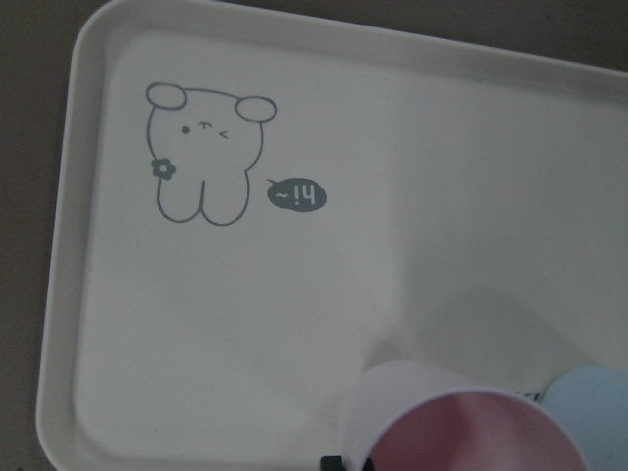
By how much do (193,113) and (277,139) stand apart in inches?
1.60

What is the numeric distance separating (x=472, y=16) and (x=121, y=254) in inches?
8.27

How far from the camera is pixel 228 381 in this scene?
0.717ft

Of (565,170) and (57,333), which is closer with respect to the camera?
(57,333)

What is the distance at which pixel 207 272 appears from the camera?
0.216 m

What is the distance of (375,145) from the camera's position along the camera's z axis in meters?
0.226

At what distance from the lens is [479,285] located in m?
0.234

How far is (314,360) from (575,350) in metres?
0.139

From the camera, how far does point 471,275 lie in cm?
23.3

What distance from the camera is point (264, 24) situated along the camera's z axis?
8.34 inches

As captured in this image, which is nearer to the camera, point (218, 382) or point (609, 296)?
point (218, 382)

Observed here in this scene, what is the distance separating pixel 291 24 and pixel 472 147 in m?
0.107

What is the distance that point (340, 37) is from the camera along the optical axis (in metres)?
0.217

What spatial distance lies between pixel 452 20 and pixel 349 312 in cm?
15.7

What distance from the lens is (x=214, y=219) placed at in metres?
0.216

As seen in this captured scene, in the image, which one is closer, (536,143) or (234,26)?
(234,26)

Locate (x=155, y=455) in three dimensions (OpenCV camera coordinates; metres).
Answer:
(-0.075, 0.103, 0.215)

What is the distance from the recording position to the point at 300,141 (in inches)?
8.70

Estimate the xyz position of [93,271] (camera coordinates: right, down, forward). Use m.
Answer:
(-0.101, 0.015, 0.209)

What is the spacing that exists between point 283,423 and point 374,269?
3.44 inches

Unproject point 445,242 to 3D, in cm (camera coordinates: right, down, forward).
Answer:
(6.7, 0.2, 23.1)
